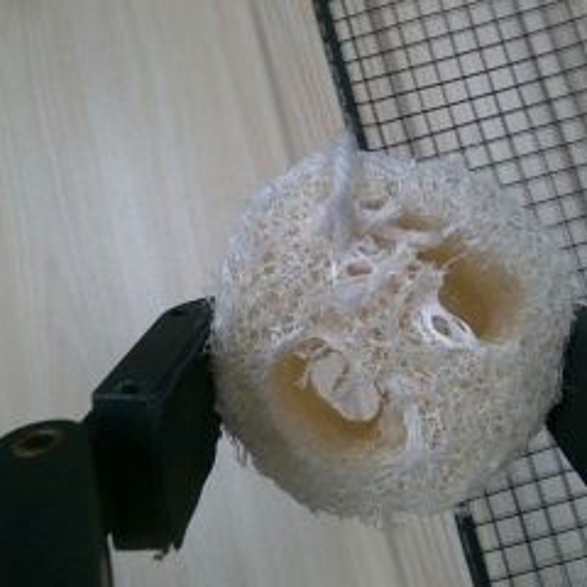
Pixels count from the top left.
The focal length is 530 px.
1. How about the round loofah sponge, does it exceed 30 millimeters across? Reply YES or NO.
YES
